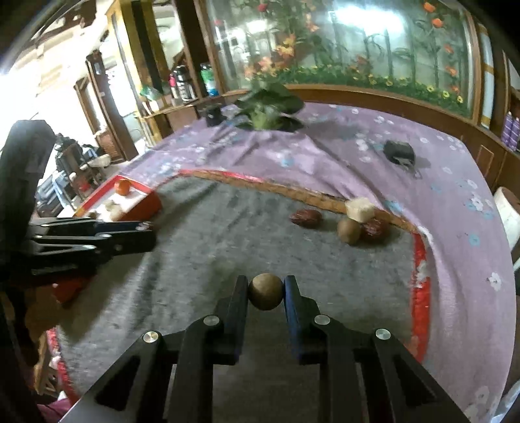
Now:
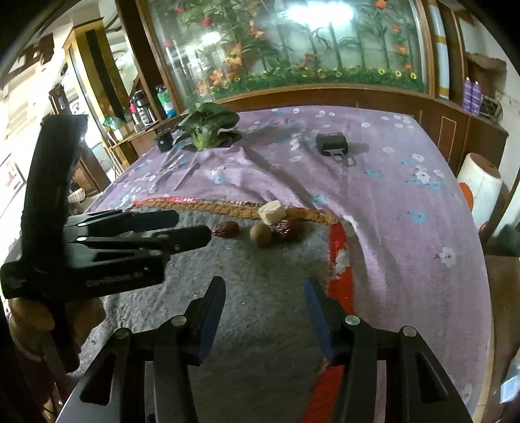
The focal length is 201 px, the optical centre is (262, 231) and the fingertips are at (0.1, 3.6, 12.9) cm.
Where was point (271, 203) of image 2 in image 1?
[360, 199]
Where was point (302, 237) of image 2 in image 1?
[388, 240]
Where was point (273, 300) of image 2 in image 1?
[361, 303]
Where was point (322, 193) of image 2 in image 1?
[396, 199]
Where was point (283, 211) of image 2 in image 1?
[373, 210]
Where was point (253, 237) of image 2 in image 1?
[344, 232]
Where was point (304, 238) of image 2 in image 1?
[390, 242]
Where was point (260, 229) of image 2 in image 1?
[351, 225]
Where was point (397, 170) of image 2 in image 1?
[456, 192]
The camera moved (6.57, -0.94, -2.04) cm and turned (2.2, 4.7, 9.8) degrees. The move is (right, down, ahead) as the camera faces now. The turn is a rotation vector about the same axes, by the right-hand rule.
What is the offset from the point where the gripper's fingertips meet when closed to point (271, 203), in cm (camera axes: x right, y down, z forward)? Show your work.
In image 1: (360, 199)
Lens distortion: too large to triangulate
Depth ≈ 20.9 cm
Right of the camera = (x − centre x) × depth ÷ focal length = (271 − 262) × 20.9 ÷ 201 = 0.9 cm
Down from the camera = (y − centre y) × depth ÷ focal length = (203 − 231) × 20.9 ÷ 201 = -2.9 cm
Offset = (right, down, depth) − fingertips = (0.9, -2.9, 20.9) − (0.1, 3.6, 12.9) = (0.8, -6.5, 8.0) cm
If I closed now, would that point be between the fingertips? no
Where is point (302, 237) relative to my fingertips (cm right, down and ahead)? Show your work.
In image 1: (388, 240)
Lens distortion: too large to triangulate
Depth ≈ 19.2 cm
Right of the camera = (x − centre x) × depth ÷ focal length = (302 − 262) × 19.2 ÷ 201 = 3.8 cm
Down from the camera = (y − centre y) × depth ÷ focal length = (237 − 231) × 19.2 ÷ 201 = 0.6 cm
Offset = (right, down, depth) − fingertips = (3.8, 0.6, 19.2) − (0.1, 3.6, 12.9) = (3.7, -3.0, 6.3) cm
If I closed now, would that point be between the fingertips? no
